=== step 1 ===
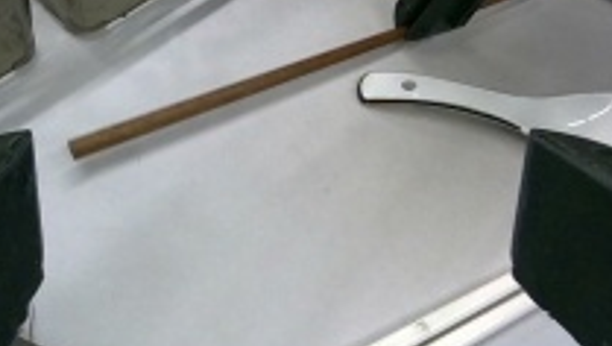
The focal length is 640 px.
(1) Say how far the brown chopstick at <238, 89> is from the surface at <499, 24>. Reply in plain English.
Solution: Roughly 146 millimetres.
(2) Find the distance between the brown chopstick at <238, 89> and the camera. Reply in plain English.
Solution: It's roughly 261 millimetres from the lens.
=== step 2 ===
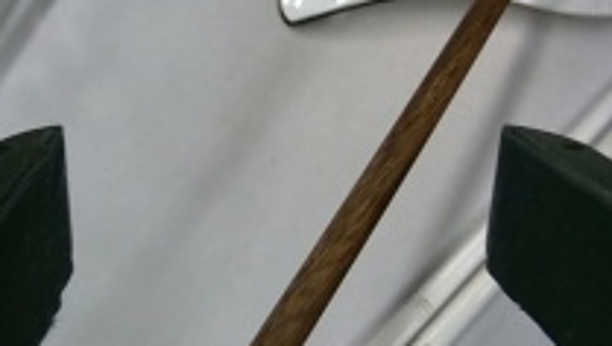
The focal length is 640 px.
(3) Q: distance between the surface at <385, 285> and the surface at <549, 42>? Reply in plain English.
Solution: I get 99 millimetres.
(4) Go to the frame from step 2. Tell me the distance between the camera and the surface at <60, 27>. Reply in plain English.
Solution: Approximately 209 millimetres.
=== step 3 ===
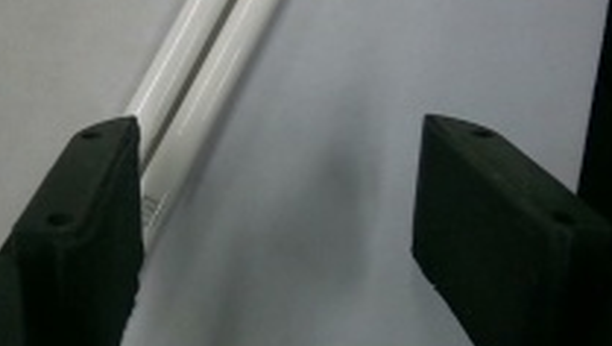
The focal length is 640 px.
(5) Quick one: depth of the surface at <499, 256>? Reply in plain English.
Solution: Approximately 81 millimetres.
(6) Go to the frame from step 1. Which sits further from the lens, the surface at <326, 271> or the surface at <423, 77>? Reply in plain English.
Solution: It would be the surface at <423, 77>.
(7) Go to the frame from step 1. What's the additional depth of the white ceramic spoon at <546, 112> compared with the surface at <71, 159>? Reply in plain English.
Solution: About 53 millimetres.
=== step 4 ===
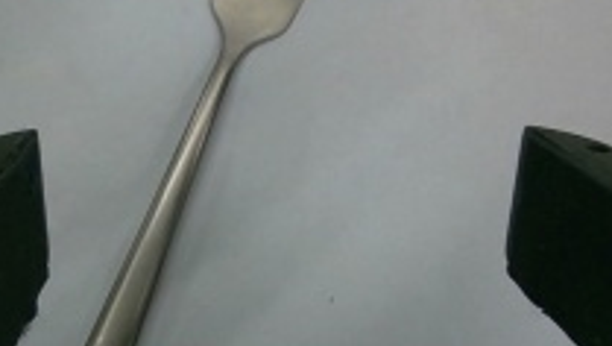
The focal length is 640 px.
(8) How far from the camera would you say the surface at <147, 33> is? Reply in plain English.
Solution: That's 157 millimetres.
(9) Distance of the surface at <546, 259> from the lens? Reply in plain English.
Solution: The depth is 96 millimetres.
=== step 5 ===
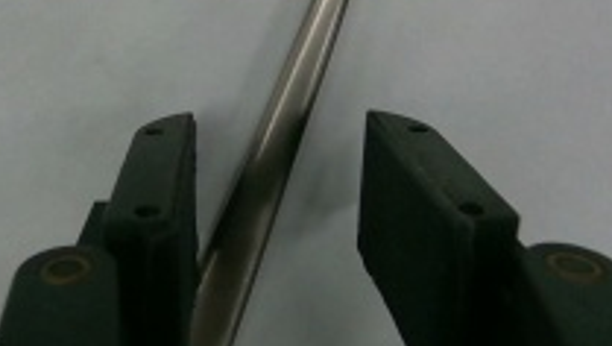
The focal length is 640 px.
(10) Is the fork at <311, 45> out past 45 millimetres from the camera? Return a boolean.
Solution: True
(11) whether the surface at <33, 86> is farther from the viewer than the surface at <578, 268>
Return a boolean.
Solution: True
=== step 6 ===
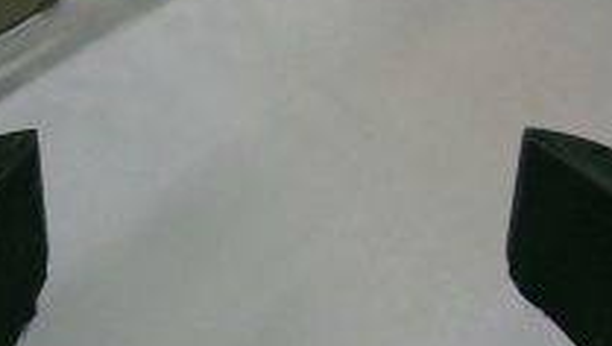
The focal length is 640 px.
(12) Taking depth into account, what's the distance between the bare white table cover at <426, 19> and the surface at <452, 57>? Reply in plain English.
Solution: Just about 21 millimetres.
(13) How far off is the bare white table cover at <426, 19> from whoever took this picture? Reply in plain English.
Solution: Depth: 278 millimetres.
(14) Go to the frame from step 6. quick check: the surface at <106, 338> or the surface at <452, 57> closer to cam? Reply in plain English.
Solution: Closer: the surface at <106, 338>
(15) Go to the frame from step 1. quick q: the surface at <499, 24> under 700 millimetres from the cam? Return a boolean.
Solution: True
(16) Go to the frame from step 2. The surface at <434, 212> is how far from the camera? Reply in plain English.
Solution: 203 millimetres or so.
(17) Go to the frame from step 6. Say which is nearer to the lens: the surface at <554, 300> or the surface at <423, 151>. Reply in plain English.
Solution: The surface at <554, 300> is nearer the lens.
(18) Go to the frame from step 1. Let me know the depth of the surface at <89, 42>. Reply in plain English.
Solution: It's 261 millimetres away.
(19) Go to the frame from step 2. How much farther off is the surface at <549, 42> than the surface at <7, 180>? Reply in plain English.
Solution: Estimated 143 millimetres.
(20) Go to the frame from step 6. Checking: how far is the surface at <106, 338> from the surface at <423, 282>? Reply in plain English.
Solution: Roughly 103 millimetres.
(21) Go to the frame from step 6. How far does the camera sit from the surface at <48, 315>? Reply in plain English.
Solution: Close to 184 millimetres.
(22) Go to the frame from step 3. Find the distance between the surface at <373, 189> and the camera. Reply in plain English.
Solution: Close to 125 millimetres.
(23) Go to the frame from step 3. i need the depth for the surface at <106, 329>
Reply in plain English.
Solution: Close to 76 millimetres.
